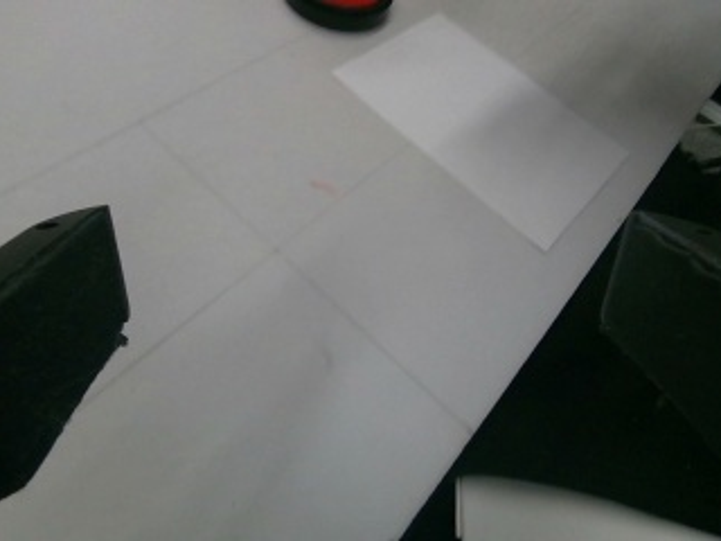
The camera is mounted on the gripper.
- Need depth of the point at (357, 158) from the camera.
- about 24.3 centimetres
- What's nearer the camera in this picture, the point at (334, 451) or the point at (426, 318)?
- the point at (334, 451)
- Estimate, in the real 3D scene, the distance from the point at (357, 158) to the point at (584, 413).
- about 15.8 centimetres
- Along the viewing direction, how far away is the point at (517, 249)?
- about 24.0 centimetres
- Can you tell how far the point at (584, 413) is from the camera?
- about 22.3 centimetres
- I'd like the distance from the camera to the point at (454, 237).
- about 23.4 centimetres
